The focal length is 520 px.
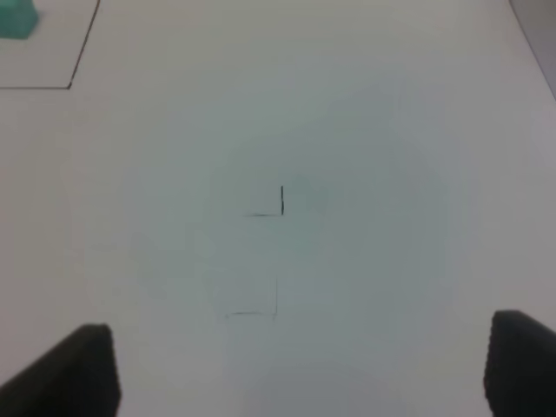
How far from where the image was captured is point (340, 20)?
60.2cm

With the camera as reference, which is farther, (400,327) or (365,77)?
(365,77)

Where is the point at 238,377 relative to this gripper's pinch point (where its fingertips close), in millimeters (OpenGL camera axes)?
(-29, -77, -221)

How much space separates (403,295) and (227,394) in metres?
0.14

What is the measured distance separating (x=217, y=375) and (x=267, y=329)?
46mm

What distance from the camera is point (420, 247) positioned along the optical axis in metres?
0.41

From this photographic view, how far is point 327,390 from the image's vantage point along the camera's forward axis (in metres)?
0.34

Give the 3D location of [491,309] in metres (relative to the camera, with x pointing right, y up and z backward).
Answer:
(0.153, -0.070, -0.375)

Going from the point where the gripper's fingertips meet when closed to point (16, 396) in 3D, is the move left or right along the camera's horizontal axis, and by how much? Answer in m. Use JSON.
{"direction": "left", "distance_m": 0.047}

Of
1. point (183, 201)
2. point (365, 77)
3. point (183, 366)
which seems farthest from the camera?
point (365, 77)

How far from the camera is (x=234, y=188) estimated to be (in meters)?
0.44

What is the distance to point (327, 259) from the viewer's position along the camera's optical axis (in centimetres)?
40.0

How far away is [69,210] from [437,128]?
1.097 feet

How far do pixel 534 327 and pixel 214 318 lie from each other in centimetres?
28.3

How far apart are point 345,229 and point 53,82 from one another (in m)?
0.33

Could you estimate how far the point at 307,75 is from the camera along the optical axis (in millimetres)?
540

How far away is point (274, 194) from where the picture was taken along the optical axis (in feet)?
1.44

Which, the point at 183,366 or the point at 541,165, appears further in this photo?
the point at 541,165

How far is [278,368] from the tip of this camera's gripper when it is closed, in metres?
0.24

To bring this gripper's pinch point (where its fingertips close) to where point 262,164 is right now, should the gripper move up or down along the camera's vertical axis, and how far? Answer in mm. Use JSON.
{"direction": "up", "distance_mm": 72}

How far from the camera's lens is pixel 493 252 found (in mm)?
407

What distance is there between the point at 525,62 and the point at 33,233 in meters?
0.50

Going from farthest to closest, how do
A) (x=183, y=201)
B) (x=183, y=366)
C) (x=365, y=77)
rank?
(x=365, y=77) > (x=183, y=201) > (x=183, y=366)

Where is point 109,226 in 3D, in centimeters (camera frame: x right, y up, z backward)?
(-13.1, -1.1, -41.3)

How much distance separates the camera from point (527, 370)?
101mm

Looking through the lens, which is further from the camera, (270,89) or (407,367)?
(270,89)

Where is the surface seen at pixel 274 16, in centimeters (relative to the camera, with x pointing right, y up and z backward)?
(-0.2, 22.4, -60.4)
